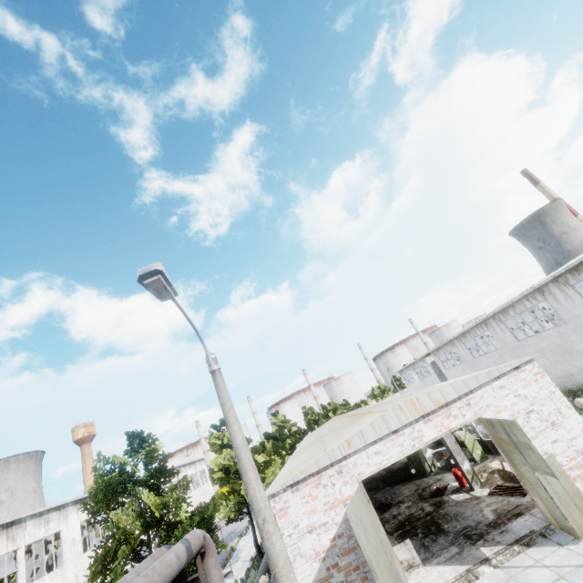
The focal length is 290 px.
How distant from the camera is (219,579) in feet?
29.6

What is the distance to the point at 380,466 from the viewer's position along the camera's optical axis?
11.5 m

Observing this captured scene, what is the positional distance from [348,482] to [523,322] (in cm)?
4606

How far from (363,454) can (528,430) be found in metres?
6.66

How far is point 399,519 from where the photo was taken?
16469 millimetres

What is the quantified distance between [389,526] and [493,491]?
230 inches

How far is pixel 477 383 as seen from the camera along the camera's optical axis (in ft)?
40.2

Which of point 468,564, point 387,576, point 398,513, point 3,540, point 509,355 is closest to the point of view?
point 387,576

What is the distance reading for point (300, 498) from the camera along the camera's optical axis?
1131 centimetres

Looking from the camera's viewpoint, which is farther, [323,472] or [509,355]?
[509,355]

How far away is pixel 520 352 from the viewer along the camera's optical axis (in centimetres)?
2658

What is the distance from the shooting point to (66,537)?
25594 mm

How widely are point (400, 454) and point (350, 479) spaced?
2.24 meters

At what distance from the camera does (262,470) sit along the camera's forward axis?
72.8ft

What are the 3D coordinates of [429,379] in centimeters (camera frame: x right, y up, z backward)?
(2244, -1430, -4741)

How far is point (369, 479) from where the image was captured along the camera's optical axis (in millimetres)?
27125

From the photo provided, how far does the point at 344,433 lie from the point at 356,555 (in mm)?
4674

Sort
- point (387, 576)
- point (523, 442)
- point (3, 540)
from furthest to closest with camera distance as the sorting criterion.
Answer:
point (3, 540)
point (523, 442)
point (387, 576)

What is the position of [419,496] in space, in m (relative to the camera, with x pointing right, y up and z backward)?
(7.94, -12.75, -18.09)

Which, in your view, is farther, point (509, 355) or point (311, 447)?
point (509, 355)

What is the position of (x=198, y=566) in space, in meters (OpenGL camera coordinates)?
(-2.81, -8.26, -8.77)

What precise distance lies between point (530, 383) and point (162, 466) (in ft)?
50.3
